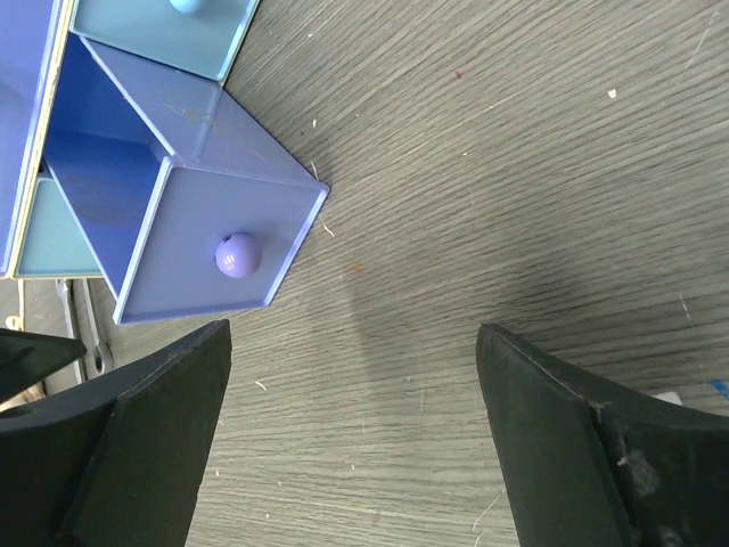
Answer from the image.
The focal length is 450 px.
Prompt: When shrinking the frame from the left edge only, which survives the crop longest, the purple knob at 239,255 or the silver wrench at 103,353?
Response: The purple knob

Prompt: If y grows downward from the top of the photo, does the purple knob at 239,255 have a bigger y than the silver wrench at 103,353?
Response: No

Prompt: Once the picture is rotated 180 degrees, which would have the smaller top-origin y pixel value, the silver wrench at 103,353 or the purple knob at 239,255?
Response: The silver wrench

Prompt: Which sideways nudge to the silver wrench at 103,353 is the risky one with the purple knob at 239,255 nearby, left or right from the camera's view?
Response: Right

